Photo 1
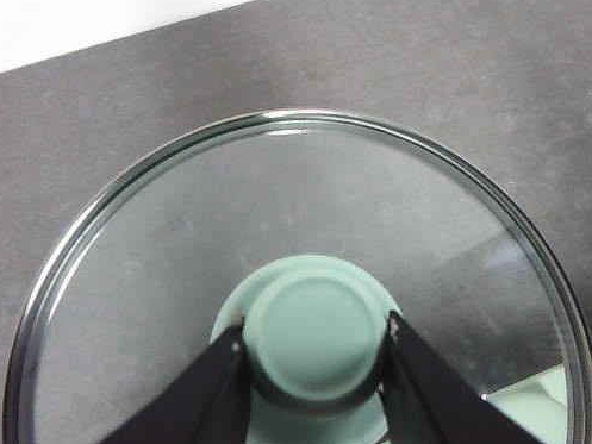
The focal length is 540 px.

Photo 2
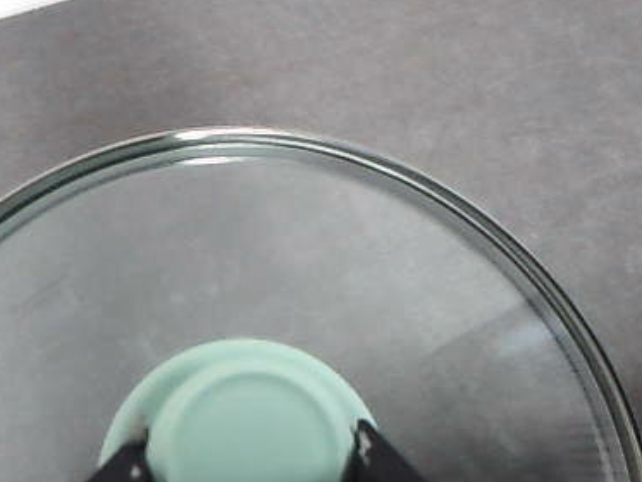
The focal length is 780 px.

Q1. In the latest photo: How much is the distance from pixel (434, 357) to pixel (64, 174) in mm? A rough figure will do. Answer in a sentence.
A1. The actual distance between pixel (434, 357) and pixel (64, 174) is close to 260 mm.

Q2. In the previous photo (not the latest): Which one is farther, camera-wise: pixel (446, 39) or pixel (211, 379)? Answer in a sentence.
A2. Comparing how far pixel (446, 39) and pixel (211, 379) are from the camera, the farther is pixel (446, 39).

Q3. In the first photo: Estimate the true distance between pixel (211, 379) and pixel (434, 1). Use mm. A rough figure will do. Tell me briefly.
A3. The Euclidean distance from pixel (211, 379) to pixel (434, 1) measures 471 mm.

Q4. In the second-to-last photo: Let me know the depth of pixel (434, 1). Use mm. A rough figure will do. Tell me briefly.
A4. Pixel (434, 1) appears at a camera distance of 481 mm.

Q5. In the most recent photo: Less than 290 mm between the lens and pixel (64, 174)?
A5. yes

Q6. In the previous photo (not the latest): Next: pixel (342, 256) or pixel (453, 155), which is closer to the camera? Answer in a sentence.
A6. When pixel (342, 256) and pixel (453, 155) are compared by distance to the camera, the closer is pixel (453, 155).

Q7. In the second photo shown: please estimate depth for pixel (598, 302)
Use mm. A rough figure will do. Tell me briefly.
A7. The distance from the camera to pixel (598, 302) is 419 mm.

